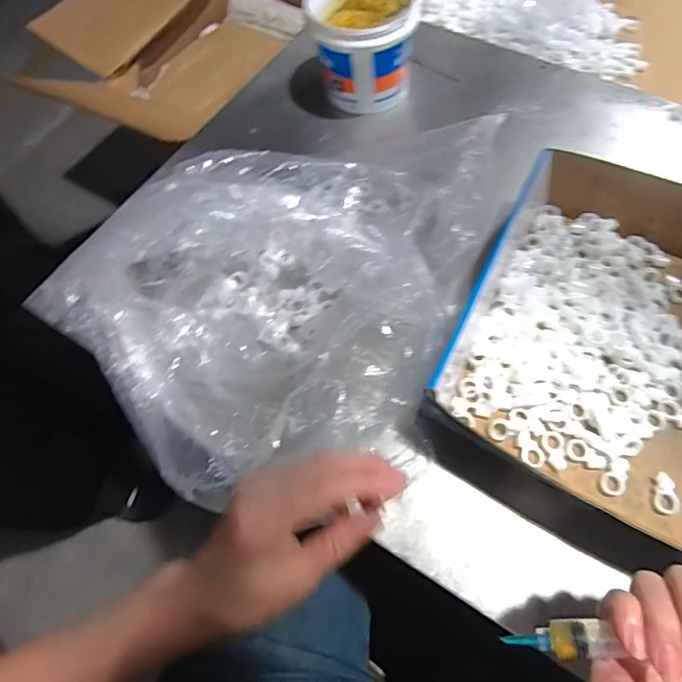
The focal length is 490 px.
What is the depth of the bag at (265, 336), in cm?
41.9
